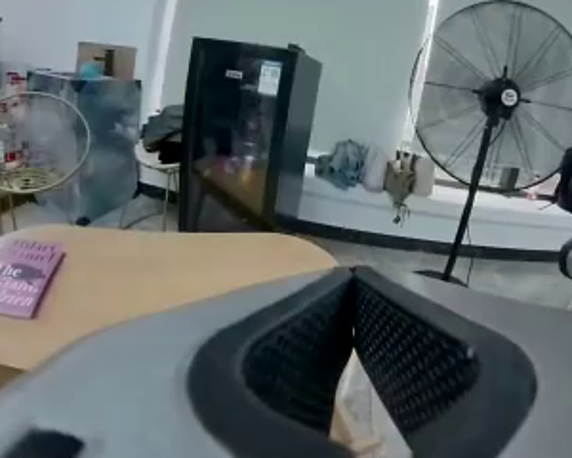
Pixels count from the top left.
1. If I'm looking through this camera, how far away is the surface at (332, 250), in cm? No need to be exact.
180cm
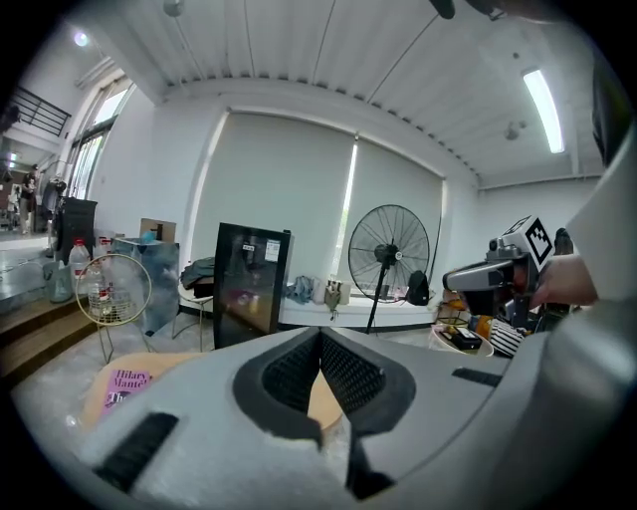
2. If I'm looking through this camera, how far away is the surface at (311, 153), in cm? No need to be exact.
167cm
